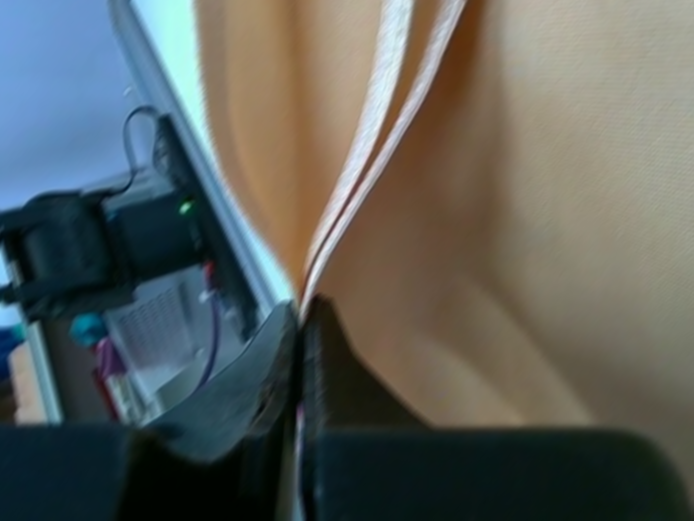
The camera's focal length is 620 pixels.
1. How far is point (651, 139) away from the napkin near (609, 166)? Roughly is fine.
9 mm
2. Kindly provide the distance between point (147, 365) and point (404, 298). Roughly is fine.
836 mm
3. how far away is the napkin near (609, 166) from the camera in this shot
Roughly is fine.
100 mm
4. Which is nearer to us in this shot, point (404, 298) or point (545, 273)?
point (545, 273)
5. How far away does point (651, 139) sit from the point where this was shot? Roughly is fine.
91 mm
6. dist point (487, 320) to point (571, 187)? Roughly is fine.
50 mm
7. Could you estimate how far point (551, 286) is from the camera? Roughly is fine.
124 mm
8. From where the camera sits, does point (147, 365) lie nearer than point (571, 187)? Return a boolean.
false
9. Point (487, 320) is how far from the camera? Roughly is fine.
150 mm
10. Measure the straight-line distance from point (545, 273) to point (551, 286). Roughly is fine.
3 mm
